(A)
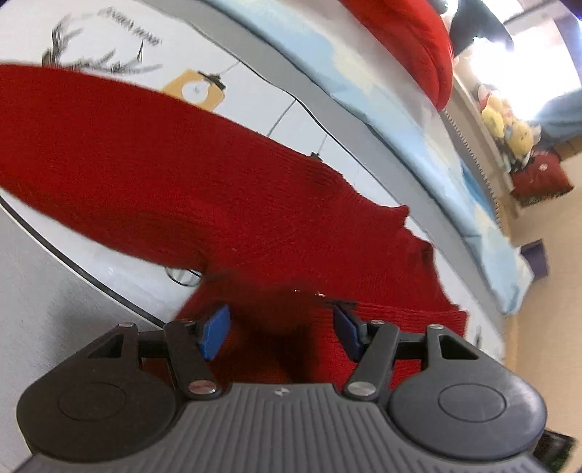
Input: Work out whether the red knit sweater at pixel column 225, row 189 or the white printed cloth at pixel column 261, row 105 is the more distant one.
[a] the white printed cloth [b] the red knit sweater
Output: a
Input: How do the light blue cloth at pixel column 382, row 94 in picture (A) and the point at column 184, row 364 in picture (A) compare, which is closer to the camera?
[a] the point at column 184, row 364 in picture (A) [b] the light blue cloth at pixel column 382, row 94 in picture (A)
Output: a
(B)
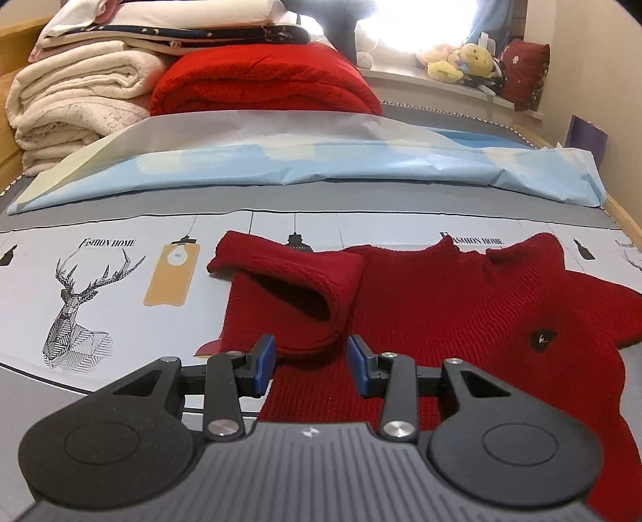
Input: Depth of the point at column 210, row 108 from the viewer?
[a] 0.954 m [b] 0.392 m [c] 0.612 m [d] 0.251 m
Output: c
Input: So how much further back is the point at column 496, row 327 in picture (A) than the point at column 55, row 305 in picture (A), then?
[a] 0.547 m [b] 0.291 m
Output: a
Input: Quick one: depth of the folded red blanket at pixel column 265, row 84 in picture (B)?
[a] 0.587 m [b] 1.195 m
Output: a
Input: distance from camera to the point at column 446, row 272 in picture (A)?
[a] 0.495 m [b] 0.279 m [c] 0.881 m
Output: a
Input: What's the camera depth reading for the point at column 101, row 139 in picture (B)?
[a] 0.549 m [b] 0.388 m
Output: a
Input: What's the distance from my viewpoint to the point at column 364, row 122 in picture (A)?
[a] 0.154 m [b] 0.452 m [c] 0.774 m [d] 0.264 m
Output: b
